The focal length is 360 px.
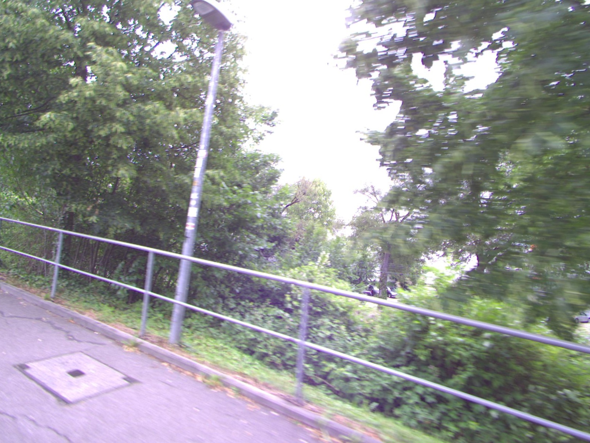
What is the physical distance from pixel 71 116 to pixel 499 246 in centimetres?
492

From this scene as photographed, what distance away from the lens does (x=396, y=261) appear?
3.39 metres

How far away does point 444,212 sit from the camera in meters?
3.41

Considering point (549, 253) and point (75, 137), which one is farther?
point (75, 137)

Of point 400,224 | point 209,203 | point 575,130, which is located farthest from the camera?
point 209,203

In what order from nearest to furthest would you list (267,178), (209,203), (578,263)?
(578,263)
(209,203)
(267,178)

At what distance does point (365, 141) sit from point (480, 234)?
1726 mm

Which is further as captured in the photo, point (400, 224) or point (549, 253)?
point (400, 224)

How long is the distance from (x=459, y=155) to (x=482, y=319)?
12.3 feet

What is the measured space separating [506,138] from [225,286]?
22.6 feet

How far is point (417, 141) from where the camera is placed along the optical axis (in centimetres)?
312

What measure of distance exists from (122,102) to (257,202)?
292cm

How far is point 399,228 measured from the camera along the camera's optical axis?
10.6ft

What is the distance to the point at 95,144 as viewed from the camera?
15.0 feet

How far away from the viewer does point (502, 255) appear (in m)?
2.97

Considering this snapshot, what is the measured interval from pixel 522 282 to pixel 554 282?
0.24 m

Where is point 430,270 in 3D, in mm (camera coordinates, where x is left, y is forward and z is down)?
(-2567, 6770, 889)

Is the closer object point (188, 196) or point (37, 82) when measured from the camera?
point (37, 82)

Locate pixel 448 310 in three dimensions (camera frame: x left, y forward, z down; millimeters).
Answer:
(-2597, 6041, 1452)

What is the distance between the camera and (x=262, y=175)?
9961 mm

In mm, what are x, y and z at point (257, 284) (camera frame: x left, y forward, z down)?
(794, 7736, 1286)

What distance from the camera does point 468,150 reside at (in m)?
2.90

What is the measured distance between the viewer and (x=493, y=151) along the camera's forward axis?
2423mm
